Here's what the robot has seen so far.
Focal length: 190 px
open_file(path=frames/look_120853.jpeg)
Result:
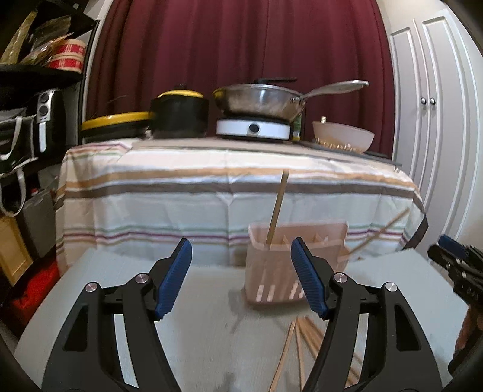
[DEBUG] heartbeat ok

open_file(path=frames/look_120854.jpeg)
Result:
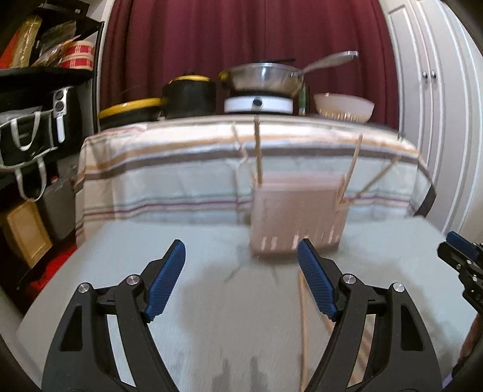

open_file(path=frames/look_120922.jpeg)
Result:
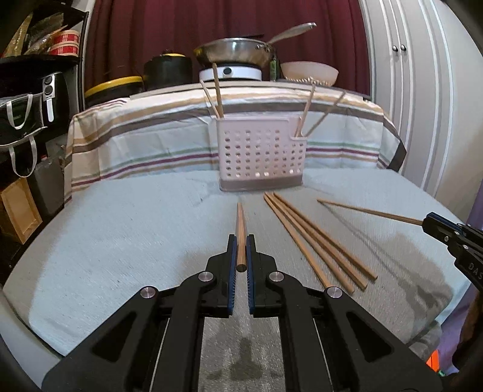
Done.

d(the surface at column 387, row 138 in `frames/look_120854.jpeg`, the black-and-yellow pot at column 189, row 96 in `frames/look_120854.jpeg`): 69.9 centimeters
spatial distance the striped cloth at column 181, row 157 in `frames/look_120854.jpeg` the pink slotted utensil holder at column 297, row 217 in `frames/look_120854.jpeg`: 34.6 centimeters
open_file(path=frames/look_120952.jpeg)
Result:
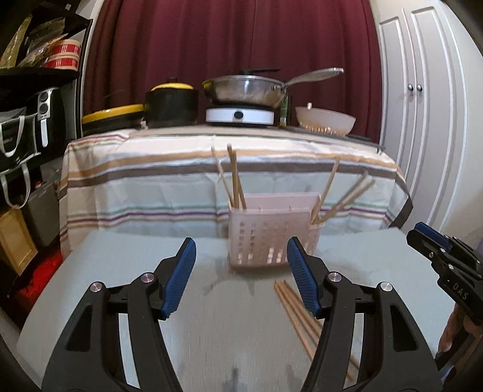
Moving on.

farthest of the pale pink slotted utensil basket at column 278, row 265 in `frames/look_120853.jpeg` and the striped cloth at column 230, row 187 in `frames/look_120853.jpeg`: the striped cloth
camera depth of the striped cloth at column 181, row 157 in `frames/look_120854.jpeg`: 48.2 centimeters
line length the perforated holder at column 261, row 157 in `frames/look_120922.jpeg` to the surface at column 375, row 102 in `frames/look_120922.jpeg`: 109.8 centimeters
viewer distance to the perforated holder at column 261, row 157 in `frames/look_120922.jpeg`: 35.9 centimeters
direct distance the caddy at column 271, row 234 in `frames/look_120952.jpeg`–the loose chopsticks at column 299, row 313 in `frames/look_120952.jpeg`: 15.1 centimeters
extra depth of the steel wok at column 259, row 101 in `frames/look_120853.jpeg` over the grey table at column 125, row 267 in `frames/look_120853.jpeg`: 13.9 centimeters
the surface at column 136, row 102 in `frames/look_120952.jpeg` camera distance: 83.9 centimeters
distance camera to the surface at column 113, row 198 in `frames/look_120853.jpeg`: 43.1 centimeters
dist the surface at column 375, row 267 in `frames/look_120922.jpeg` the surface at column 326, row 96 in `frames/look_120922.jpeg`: 52.3 centimeters
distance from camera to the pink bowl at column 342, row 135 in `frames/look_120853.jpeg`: 49.0 centimeters
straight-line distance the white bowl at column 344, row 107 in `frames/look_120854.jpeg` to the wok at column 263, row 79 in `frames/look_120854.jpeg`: 27.6 centimeters
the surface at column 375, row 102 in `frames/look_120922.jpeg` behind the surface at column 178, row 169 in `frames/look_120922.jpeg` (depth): 27.9 centimeters
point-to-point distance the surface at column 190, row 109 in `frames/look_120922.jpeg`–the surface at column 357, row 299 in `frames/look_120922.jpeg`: 57.4 centimeters
